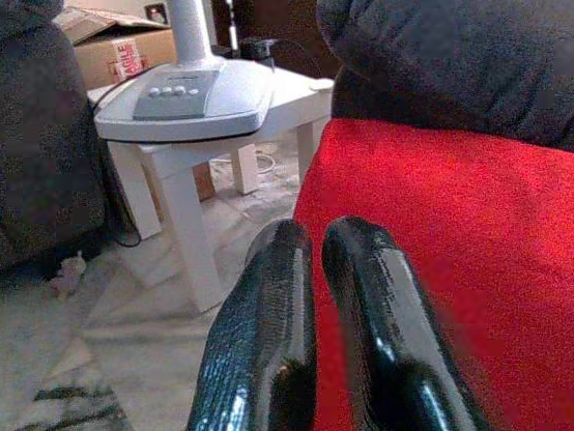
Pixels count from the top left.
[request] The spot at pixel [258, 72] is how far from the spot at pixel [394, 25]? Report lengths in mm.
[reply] About 427 millimetres apart.
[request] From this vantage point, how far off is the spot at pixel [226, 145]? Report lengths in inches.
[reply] Around 24.3 inches.
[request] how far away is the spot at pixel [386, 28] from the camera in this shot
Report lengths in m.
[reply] I'd estimate 0.291 metres.
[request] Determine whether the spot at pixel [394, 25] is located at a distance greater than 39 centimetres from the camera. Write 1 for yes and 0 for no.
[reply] 0
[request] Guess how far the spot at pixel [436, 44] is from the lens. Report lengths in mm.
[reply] It's 267 millimetres away.
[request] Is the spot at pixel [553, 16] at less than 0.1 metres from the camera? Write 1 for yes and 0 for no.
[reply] 0
